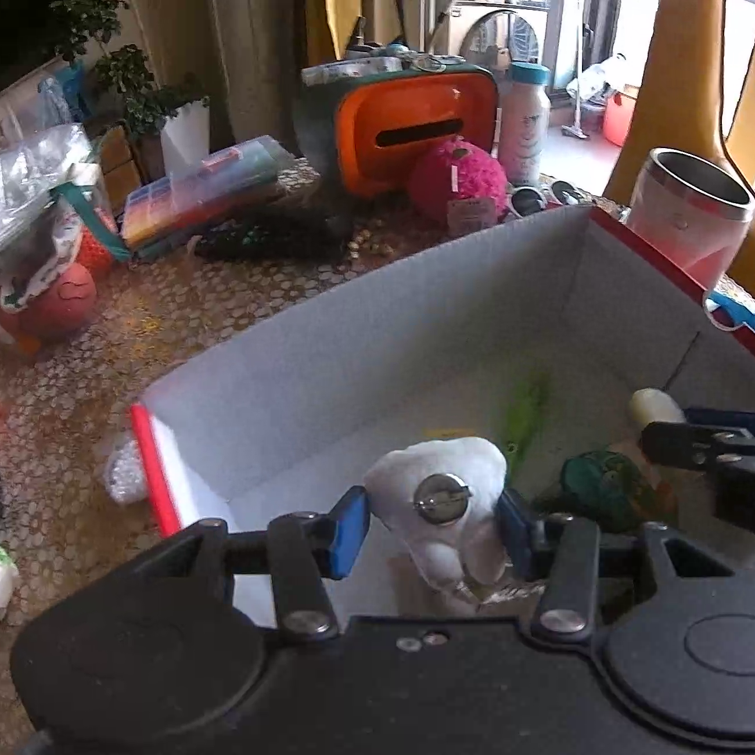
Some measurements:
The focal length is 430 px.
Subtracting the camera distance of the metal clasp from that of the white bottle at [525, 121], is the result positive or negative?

Positive.

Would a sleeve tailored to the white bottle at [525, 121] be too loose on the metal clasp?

Yes.

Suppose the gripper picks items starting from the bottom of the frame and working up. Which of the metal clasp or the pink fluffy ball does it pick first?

The metal clasp.

